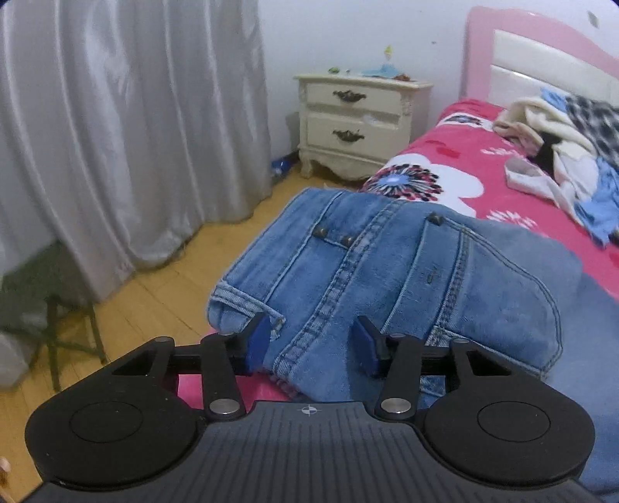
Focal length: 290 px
> Compute the norm of the vector from the point at (x=505, y=63) to the pink flowered bedspread near (x=457, y=155).
999mm.
> Please determine how far apart the wooden floor near (x=155, y=294) and the point at (x=466, y=313) are.
959mm.
> Compute the depth of the point at (x=466, y=313) in camera coordinates.
145mm.
> farther from camera: the point at (x=346, y=54) than the pink flowered bedspread near (x=457, y=155)?
Yes.
